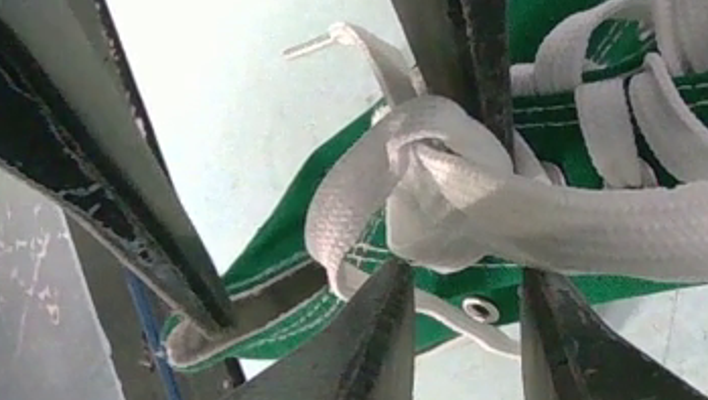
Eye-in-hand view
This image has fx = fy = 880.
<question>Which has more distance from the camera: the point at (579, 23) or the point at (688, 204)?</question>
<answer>My answer is the point at (579, 23).</answer>
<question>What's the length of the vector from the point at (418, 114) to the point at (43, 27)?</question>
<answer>That's roughly 5.2 cm.</answer>
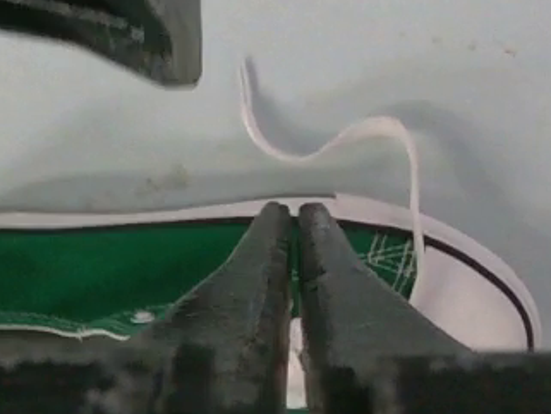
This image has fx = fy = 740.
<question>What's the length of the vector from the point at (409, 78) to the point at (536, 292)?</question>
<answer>That's roughly 11.0 cm.</answer>
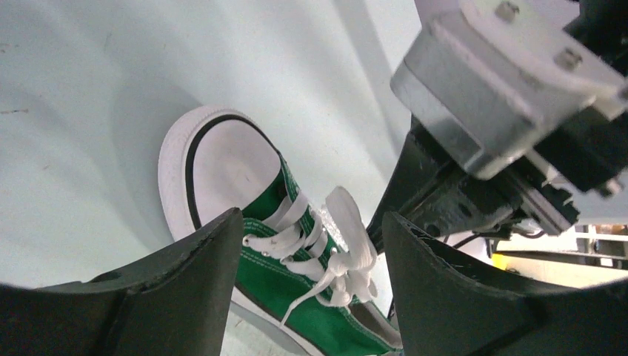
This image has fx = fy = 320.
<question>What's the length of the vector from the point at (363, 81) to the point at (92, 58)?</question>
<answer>That's roughly 29.3 cm.</answer>
